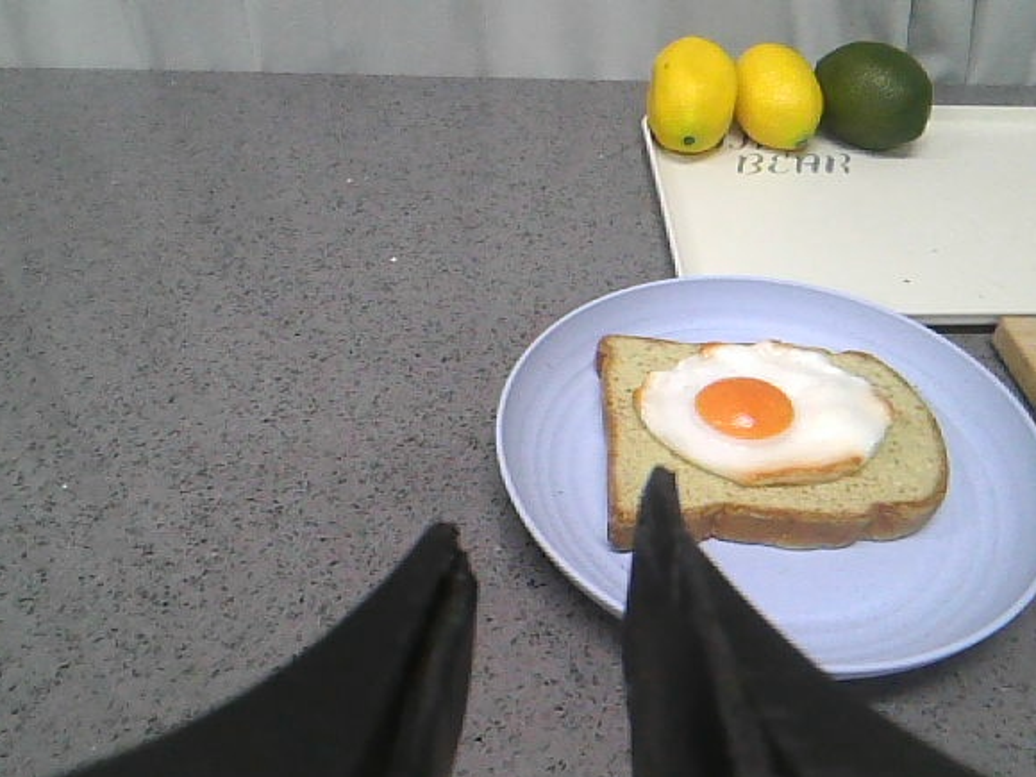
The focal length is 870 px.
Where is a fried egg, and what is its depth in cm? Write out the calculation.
Position in the image: (765, 411)
Edges: (640, 417), (890, 408)
Apparent size = √((890 - 640)² + (417 - 408)²) = 250 px
Physical size ≈ 10.5 cm
Depth = focal length × physical size / apparent size = 870 × 10.5 / 250 = 36.5 cm
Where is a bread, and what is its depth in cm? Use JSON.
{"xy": [883, 501], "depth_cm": 34.3}
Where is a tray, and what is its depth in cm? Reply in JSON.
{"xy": [967, 224], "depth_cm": 55.2}
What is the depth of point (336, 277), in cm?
49.4
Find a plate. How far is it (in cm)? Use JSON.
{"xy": [872, 608], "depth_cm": 32.9}
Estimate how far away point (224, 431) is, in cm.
39.8
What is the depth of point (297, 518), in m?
0.360
